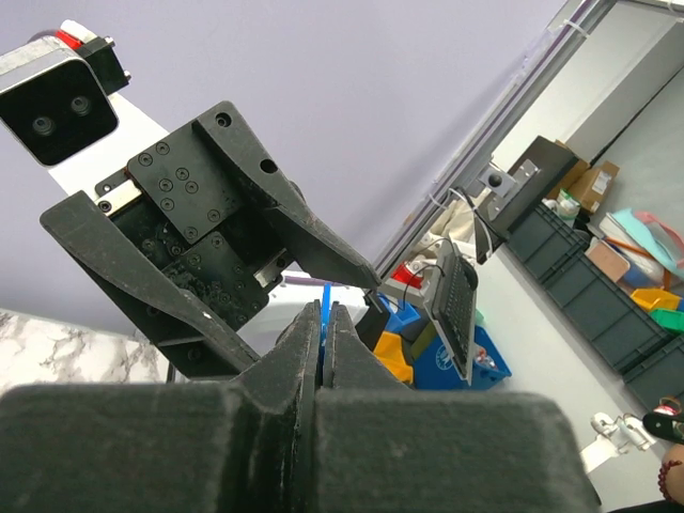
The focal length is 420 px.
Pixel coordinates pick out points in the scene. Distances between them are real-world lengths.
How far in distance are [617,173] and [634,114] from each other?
37.3cm

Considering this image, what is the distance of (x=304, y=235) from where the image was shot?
0.644 ft

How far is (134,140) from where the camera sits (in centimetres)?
21.2

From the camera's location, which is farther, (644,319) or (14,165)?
(644,319)

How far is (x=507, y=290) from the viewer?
8.796 feet

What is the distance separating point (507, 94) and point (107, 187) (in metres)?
0.67

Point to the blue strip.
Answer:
(326,292)

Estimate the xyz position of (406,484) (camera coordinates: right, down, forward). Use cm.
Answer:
(0.4, 1.5, 2.9)

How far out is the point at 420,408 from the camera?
3.2 cm

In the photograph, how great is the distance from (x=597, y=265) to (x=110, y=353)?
7.545 feet

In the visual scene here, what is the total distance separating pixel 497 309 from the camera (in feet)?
8.82

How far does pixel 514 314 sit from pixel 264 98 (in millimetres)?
2359

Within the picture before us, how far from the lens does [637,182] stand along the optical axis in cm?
236.6

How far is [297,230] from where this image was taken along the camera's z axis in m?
0.20

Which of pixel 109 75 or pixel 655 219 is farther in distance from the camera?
pixel 655 219

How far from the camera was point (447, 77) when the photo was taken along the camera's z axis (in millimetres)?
659

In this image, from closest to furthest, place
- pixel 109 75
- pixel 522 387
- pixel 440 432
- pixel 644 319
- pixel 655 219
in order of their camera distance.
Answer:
pixel 440 432 < pixel 109 75 < pixel 644 319 < pixel 655 219 < pixel 522 387

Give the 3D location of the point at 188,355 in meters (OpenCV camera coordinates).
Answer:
(-0.069, 0.041, 0.184)
